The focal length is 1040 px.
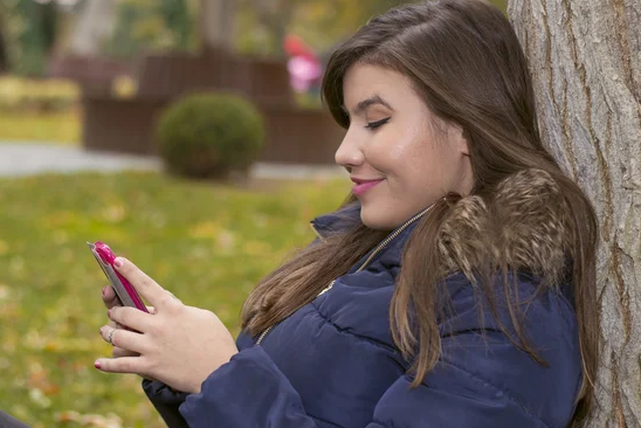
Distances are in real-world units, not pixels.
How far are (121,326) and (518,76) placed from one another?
3.01ft

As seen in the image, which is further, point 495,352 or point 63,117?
point 63,117

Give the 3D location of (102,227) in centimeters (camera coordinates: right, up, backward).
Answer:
(-193, -12, -921)

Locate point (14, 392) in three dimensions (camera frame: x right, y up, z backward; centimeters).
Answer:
(-130, -76, -445)

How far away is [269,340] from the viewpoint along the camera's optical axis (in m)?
2.01

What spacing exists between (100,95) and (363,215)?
15.5 metres

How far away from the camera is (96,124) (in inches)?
667

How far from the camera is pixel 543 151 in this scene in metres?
2.07

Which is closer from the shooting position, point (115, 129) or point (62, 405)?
point (62, 405)

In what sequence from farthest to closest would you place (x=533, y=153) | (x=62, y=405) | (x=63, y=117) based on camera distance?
(x=63, y=117), (x=62, y=405), (x=533, y=153)

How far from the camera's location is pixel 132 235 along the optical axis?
8797 millimetres

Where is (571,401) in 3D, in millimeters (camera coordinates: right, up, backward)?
(431, -322, -1780)

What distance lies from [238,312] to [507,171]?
168 inches

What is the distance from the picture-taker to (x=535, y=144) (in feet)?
6.76

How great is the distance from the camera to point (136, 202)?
10583 millimetres

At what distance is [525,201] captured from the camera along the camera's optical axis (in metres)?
1.84

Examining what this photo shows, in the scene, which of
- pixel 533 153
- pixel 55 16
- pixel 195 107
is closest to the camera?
pixel 533 153

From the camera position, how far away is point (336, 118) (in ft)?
7.45

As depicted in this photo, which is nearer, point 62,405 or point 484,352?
point 484,352

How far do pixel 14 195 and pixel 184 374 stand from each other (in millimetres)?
9291

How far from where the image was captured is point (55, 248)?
8.15 metres

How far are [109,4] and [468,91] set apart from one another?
37570 mm

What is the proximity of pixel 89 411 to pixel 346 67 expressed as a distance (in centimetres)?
270
